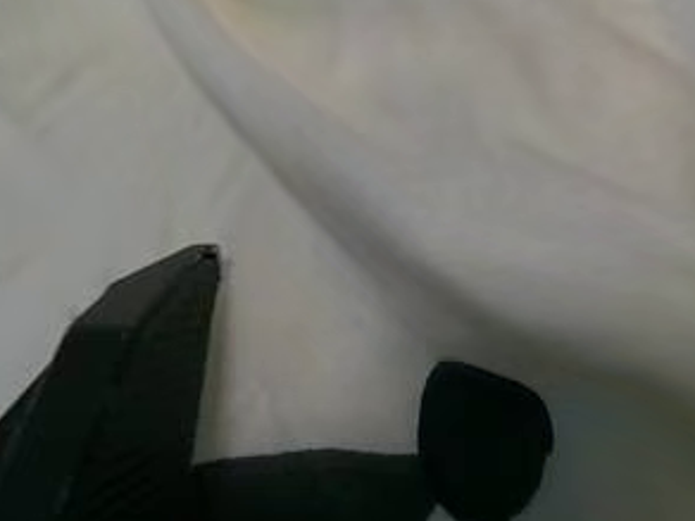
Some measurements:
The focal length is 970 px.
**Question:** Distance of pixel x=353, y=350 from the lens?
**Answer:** 10.7 cm.

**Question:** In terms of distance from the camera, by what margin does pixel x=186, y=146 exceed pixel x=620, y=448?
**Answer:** 2.4 cm.

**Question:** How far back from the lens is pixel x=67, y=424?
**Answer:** 7.8 cm.

